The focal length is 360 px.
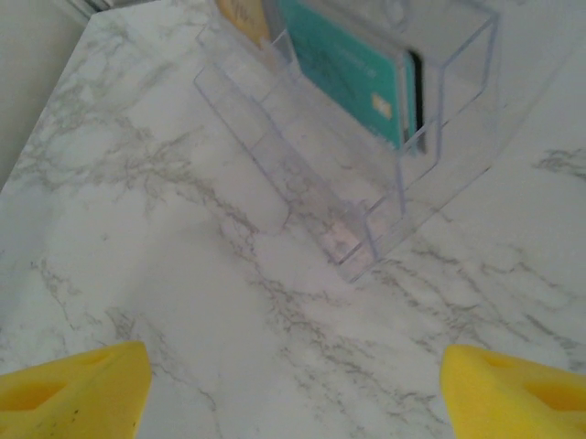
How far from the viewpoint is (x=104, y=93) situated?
1.332 feet

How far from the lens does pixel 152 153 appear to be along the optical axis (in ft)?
1.08

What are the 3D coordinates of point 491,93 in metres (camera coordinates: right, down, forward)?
(0.112, -0.073, 0.202)

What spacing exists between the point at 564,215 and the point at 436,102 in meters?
0.09

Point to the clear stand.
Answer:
(366, 183)

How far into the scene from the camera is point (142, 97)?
0.37m

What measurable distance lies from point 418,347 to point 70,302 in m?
0.29

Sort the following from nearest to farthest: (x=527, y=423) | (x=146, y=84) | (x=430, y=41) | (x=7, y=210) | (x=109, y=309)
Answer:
(x=527, y=423)
(x=430, y=41)
(x=109, y=309)
(x=146, y=84)
(x=7, y=210)

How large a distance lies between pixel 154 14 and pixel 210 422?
427 mm

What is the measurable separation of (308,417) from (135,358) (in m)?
0.13

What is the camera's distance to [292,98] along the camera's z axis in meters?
0.27

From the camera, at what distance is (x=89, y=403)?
69 millimetres

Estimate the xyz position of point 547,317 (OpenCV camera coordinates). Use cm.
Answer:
(11.2, 4.2, 15.8)

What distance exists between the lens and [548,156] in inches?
7.00

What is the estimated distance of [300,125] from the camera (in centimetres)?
25.7

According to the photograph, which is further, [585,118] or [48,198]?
[48,198]

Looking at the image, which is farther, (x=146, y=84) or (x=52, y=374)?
(x=146, y=84)

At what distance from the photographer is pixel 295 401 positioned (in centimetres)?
19.6
